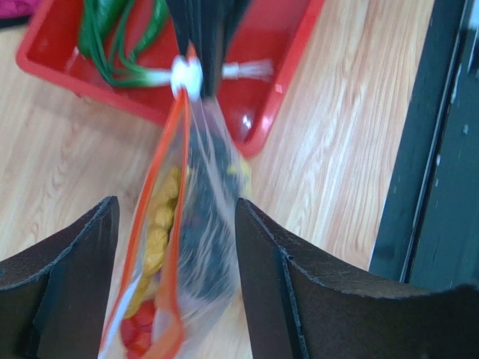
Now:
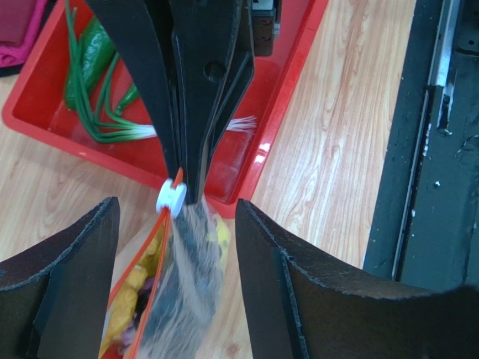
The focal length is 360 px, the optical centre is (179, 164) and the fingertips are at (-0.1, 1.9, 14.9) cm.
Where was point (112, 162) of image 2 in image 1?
[128, 105]
